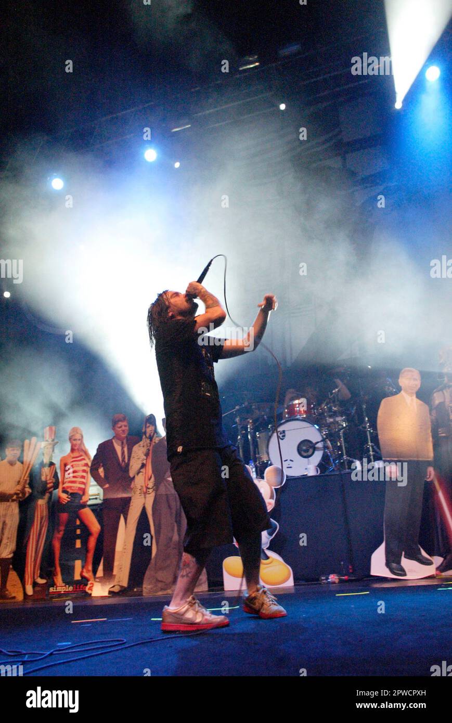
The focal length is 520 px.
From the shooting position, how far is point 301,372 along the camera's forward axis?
29.7 ft

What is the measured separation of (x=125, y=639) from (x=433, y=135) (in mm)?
7758

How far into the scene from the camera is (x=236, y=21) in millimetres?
6625

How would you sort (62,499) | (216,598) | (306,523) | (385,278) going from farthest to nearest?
(385,278) → (62,499) → (306,523) → (216,598)

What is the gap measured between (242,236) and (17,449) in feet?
16.7

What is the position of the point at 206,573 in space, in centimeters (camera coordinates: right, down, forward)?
(-22, 244, 594)

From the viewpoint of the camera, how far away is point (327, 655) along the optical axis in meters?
1.95

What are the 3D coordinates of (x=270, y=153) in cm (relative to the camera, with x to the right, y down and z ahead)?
(78, -368, 916)

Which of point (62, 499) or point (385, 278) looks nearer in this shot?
point (62, 499)

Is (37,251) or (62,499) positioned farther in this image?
(37,251)

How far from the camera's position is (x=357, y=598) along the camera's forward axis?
3703 mm

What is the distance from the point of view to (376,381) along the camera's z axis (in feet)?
21.7

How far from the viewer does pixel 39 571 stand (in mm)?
6652

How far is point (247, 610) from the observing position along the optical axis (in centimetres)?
295

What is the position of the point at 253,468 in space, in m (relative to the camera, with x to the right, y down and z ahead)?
(0.37, 1.43, 6.93)

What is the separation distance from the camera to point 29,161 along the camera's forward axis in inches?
321

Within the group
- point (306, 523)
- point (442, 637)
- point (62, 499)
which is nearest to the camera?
point (442, 637)

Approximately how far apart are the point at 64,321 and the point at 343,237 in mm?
4932

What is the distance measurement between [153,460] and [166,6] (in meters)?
5.69

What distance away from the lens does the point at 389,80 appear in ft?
24.3

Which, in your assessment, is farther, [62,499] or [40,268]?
[40,268]

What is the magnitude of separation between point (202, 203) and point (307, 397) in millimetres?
3882

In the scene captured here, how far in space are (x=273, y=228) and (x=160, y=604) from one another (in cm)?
656
